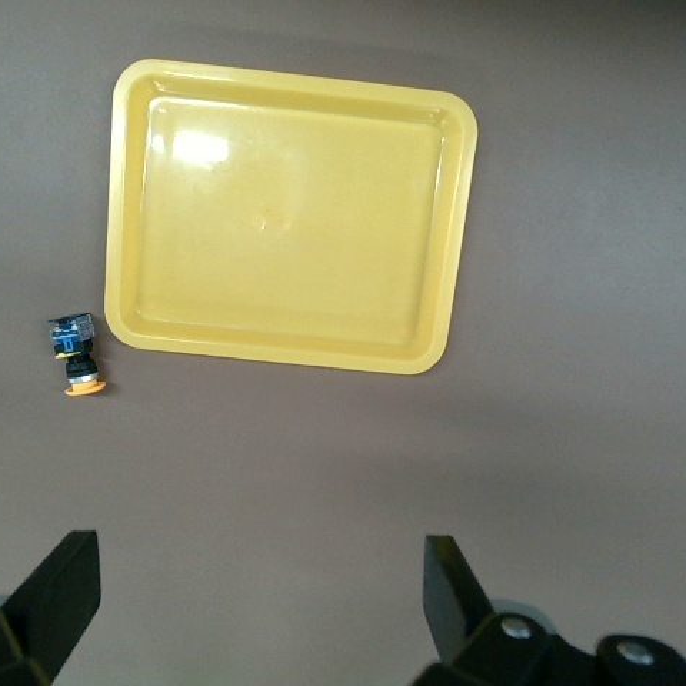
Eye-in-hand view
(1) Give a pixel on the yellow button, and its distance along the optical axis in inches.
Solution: (76, 353), 21.2 in
